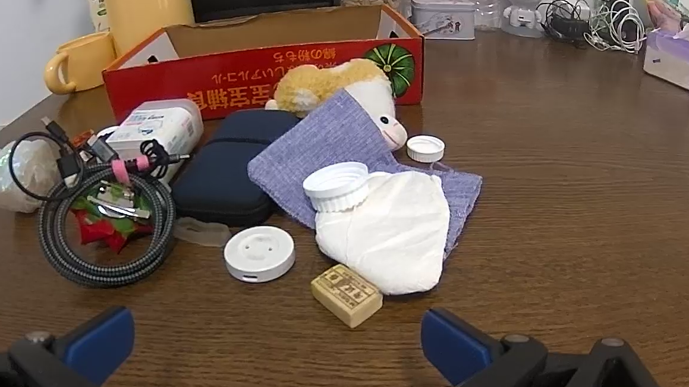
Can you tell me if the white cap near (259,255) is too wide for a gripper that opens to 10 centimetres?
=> No
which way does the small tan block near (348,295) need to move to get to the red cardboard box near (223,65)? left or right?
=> Left
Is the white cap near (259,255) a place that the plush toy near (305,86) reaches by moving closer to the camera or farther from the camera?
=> Closer
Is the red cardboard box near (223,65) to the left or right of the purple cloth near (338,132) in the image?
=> Left
